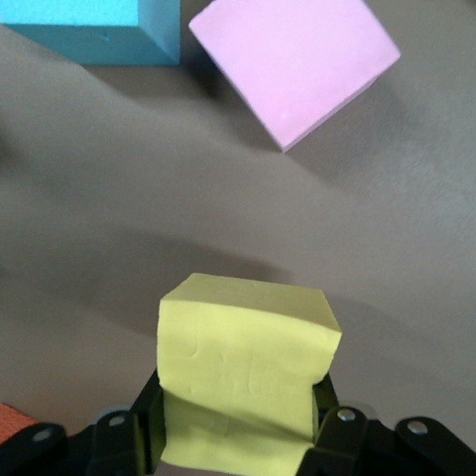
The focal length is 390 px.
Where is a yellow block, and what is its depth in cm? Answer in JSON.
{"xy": [244, 377], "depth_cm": 13.0}
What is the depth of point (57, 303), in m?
0.243
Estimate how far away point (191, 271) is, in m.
0.234
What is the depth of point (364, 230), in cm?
22.3
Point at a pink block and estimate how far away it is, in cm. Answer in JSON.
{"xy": [295, 64], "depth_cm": 15.3}
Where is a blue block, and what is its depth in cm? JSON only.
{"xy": [85, 24], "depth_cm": 15.5}
